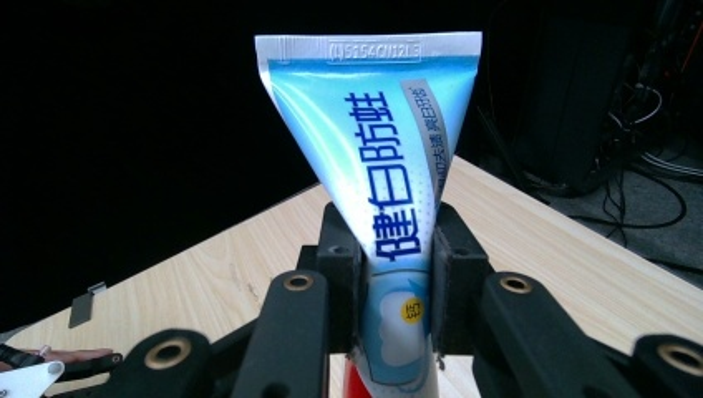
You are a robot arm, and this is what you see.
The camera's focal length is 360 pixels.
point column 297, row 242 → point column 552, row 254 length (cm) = 28.3
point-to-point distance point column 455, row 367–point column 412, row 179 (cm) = 27.0
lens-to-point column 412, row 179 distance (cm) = 8.4
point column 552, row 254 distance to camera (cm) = 36.8
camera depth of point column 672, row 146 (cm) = 139.6
